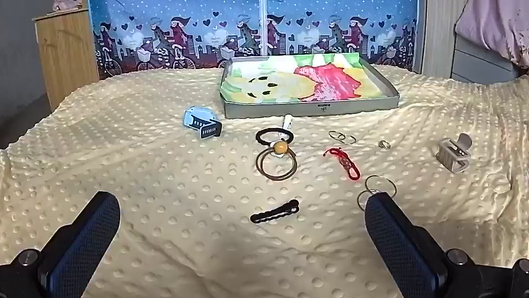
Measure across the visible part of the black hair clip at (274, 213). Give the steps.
Actual span ≈ 5.7 cm
Opposite edges: (251, 222), (299, 204)
Span in pixels = √((299 - 251)² + (222 - 204)²) = 51 px
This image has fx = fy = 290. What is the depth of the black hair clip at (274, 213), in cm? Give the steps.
Depth = focal length × actual span / span in pixels = 290 × 5.7 / 51 = 32.4 cm
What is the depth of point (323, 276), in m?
0.229
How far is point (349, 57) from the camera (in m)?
0.722
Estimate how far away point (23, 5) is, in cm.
181.1
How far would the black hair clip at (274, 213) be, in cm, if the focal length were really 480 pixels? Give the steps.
Depth = focal length × actual span / span in pixels = 480 × 5.7 / 51 = 53.6 cm
